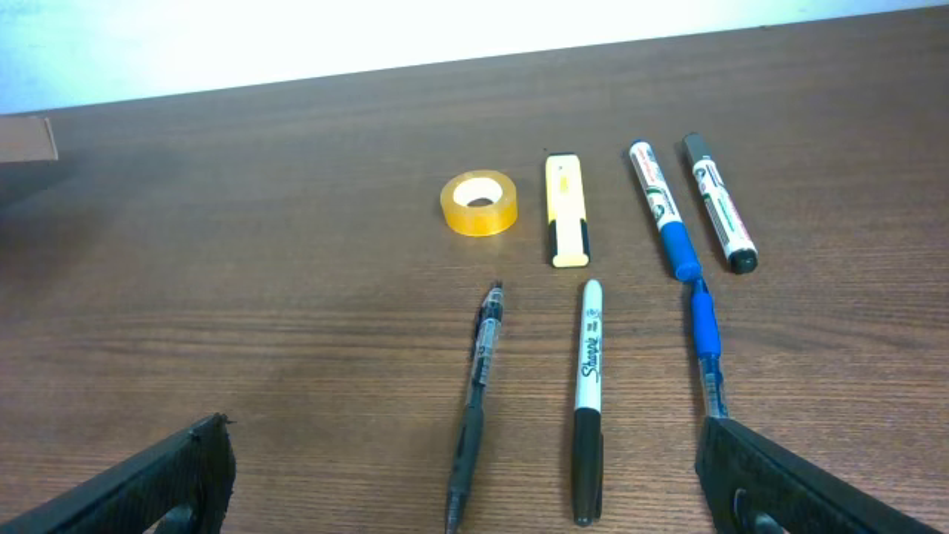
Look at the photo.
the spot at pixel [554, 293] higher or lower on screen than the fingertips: higher
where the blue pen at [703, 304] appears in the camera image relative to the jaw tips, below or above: above
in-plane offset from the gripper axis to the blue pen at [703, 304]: 0.13 meters to the right, 0.06 meters down
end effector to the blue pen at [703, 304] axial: 0.16 meters
